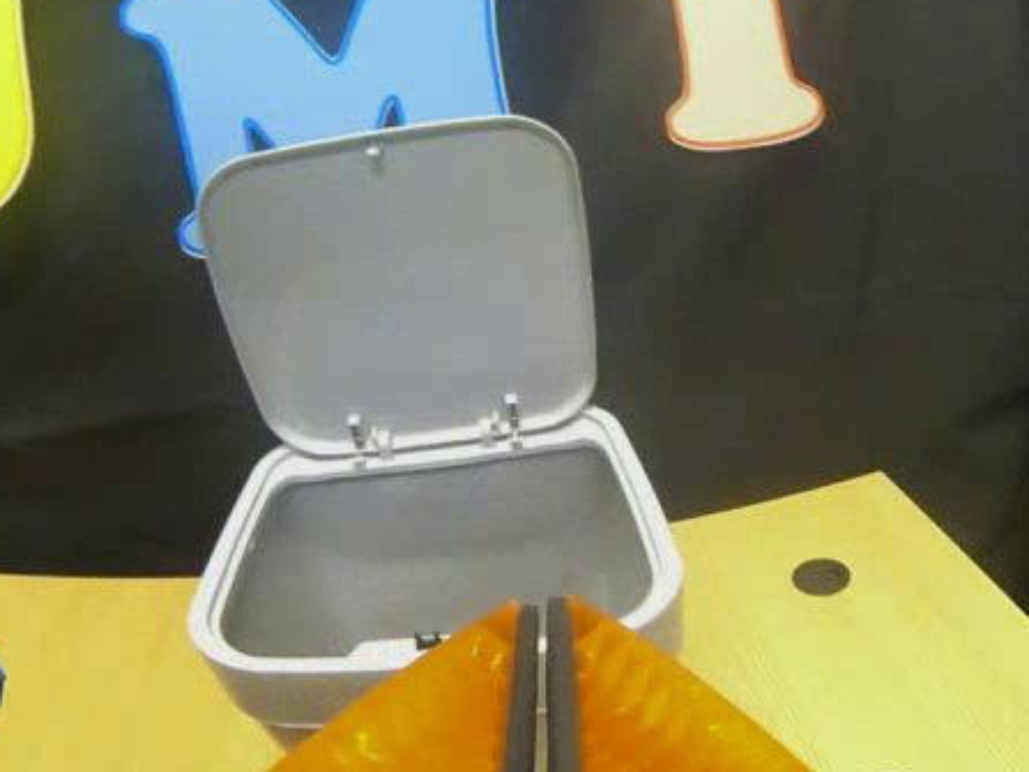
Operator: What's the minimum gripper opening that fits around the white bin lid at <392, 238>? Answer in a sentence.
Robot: I'd say 19.8 centimetres.
